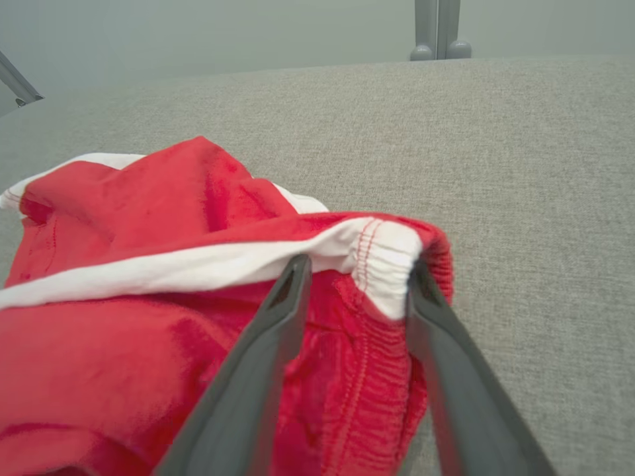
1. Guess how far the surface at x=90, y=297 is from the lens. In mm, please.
~119 mm
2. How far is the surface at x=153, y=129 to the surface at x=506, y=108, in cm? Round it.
~27 cm
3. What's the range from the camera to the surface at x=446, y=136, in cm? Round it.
~19 cm
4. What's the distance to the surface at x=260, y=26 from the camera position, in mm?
~584 mm
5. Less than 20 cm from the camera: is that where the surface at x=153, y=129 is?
No
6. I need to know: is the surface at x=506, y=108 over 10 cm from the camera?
Yes
